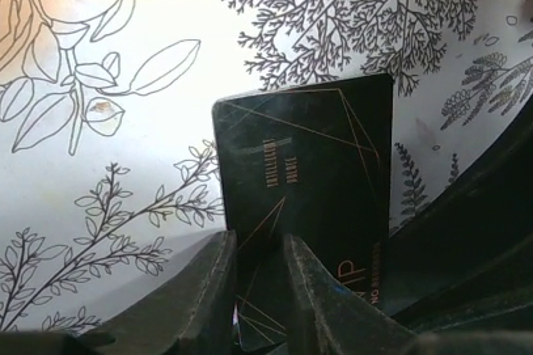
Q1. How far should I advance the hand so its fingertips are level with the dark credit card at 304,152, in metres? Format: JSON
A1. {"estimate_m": 0.023}

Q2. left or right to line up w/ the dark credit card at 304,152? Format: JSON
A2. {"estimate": "right"}

